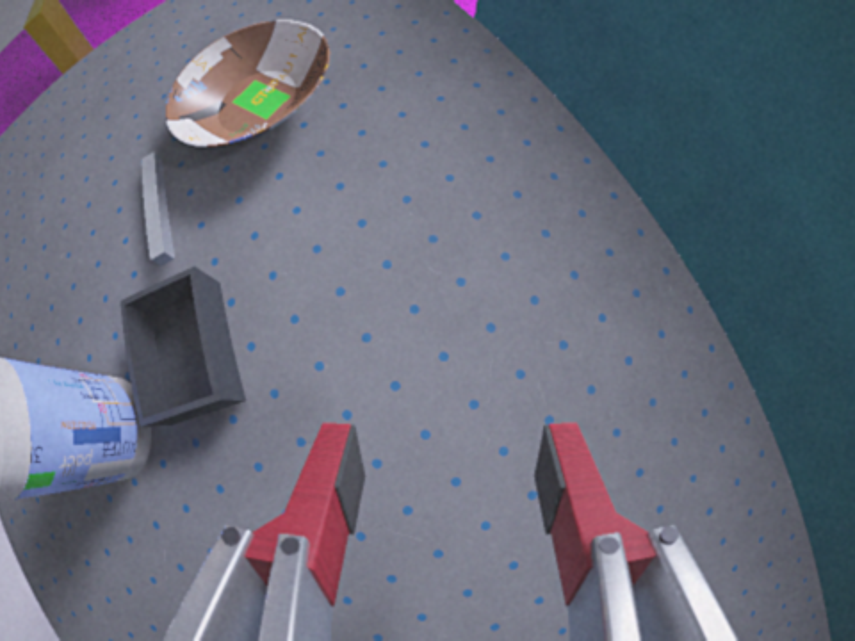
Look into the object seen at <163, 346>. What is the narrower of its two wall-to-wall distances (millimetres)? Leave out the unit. 48
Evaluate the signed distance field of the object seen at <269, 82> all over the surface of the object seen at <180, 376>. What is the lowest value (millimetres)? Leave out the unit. 74
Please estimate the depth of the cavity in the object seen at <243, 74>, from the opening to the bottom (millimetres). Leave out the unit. 28
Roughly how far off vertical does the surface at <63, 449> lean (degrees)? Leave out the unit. 0
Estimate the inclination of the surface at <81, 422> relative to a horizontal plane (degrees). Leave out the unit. 90
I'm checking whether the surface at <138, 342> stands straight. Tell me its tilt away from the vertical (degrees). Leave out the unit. 1
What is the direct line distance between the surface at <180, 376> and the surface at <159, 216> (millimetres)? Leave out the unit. 102
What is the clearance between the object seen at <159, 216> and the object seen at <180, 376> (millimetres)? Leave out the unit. 28
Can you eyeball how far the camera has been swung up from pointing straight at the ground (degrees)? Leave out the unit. 12
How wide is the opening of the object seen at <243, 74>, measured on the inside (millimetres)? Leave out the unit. 116
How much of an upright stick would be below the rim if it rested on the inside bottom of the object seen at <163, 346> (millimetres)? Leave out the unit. 28
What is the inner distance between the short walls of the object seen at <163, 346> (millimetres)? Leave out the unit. 64
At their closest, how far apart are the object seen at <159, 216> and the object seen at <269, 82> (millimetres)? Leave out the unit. 30
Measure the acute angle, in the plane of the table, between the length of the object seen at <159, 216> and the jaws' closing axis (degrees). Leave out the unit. 66
